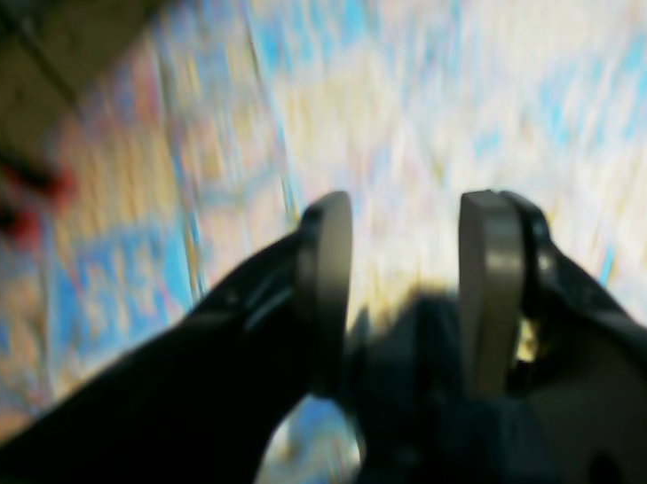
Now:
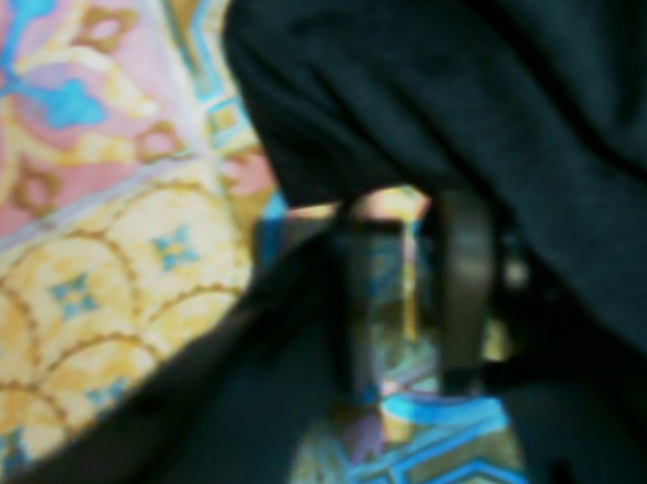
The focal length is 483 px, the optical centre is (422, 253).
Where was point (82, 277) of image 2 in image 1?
out of view
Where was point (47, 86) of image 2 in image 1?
out of view
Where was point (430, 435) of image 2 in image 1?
out of view
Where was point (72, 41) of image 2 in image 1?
out of view
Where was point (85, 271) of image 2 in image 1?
out of view
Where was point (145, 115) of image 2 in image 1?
out of view
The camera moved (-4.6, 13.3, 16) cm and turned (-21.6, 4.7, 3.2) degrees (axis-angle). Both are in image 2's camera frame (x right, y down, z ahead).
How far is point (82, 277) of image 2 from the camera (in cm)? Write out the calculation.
In image 1: out of view, so can't triangulate
Depth by eye ≈ 12.2 cm
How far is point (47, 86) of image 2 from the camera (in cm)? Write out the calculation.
In image 1: out of view, so can't triangulate
Depth by eye ≈ 12.4 cm
